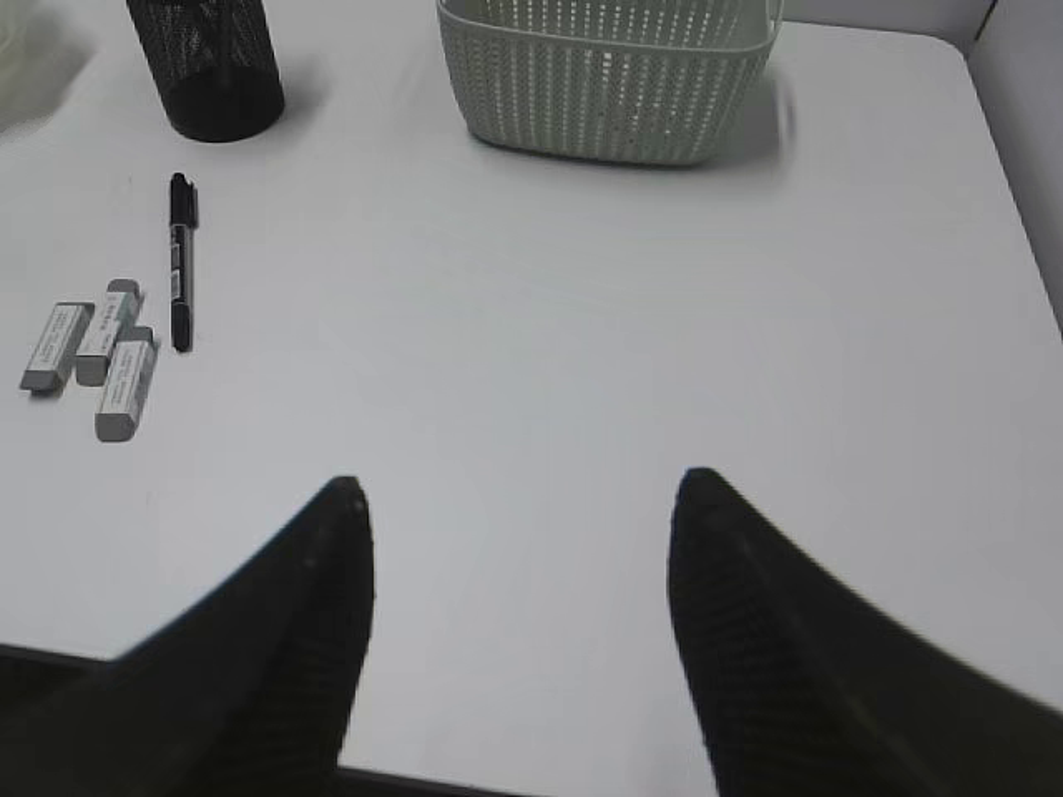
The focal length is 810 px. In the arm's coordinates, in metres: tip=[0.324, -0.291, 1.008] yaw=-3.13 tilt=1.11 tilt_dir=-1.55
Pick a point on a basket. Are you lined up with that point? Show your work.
Basket: pixel (605, 73)
Going straight down, the gripper lands: below the image
Error right in the image ≈ 0.051 m
Error up in the image ≈ 0.378 m
Image right, in the arm's axes = (cos(yaw), sin(yaw)) = (cos(-3.13), sin(-3.13)) = (-1.000, -0.012)
Image up, in the arm's axes = (-sin(yaw), cos(yaw)) = (0.012, -1.000)
Move = error right * image right + error up * image up = 0.051 * (-1.000, -0.012) + 0.378 * (0.012, -1.000) = (-0.046, -0.379) m
New position = tip + move = (0.324, -0.291) + (-0.046, -0.379) = (0.278, -0.670) m
Distance to move = sqrt((-0.046)^2 + (-0.379)^2) = 0.382 m
Lined up (within 0.02 m)? 0.382 >= 0.02, so no
